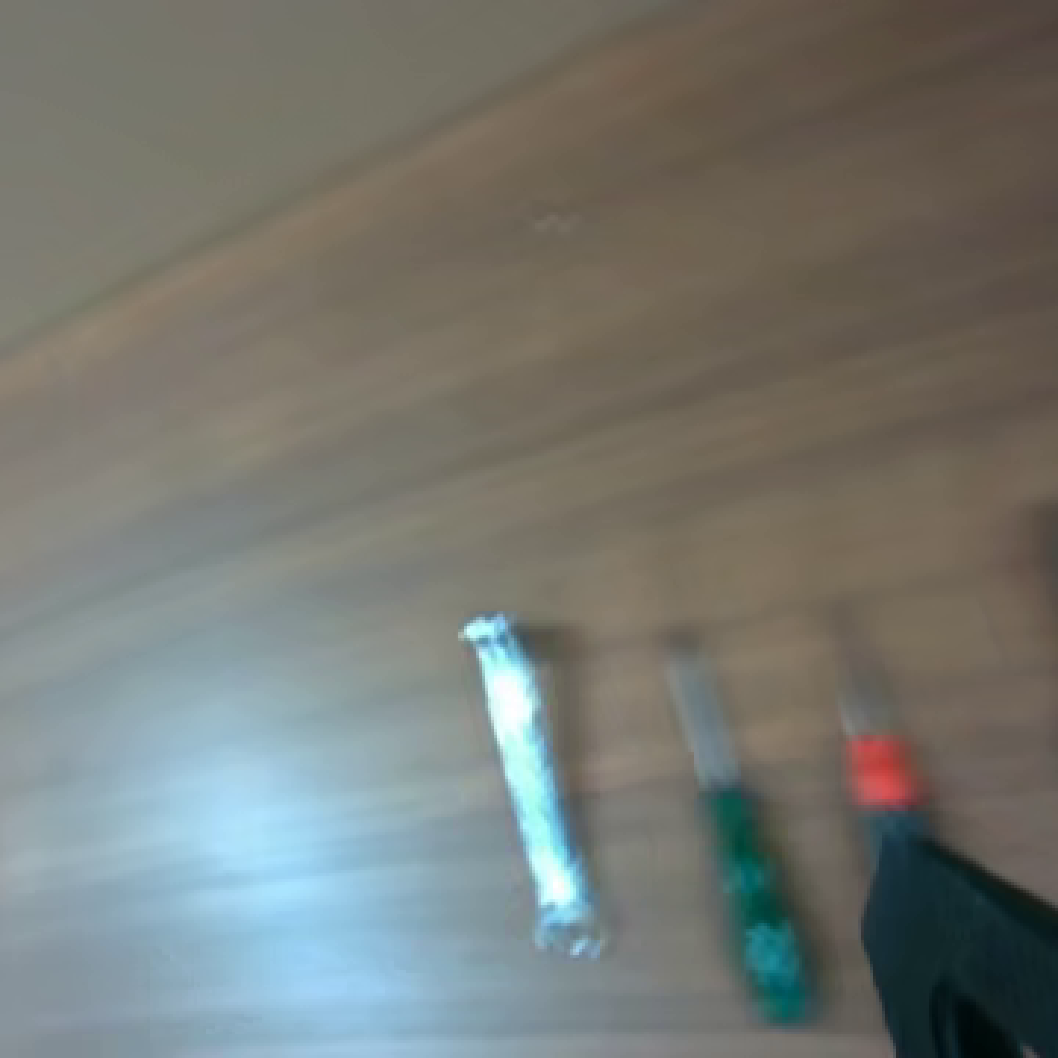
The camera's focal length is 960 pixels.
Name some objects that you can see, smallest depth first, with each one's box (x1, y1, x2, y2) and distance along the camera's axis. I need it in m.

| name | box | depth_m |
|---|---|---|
| green screwdriver | [667, 635, 811, 1023] | 0.297 |
| red screwdriver | [832, 611, 929, 858] | 0.302 |
| silver metallic tube | [461, 614, 605, 958] | 0.345 |

